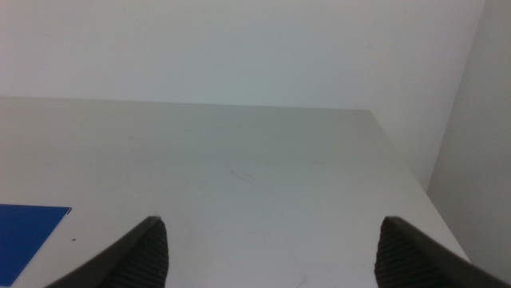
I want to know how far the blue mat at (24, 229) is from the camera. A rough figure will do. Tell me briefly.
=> Somewhere near 34 centimetres.
